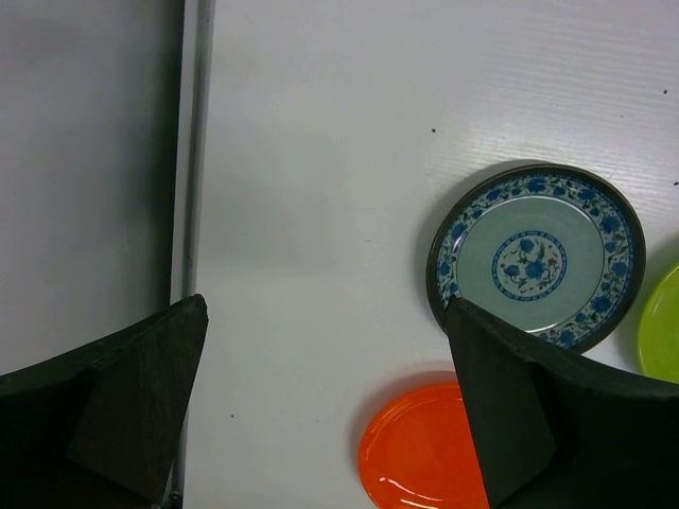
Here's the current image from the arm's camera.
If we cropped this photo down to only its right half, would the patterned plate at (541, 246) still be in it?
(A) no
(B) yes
B
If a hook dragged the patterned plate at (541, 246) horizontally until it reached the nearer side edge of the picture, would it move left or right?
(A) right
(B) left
A
